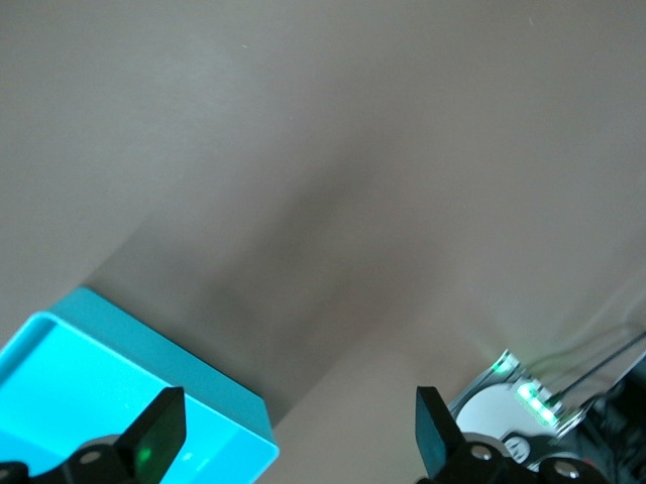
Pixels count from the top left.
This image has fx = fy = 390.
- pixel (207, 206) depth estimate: 19.0 inches.
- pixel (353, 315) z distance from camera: 22.6 inches.
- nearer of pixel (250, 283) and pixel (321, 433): Pixel (250, 283).
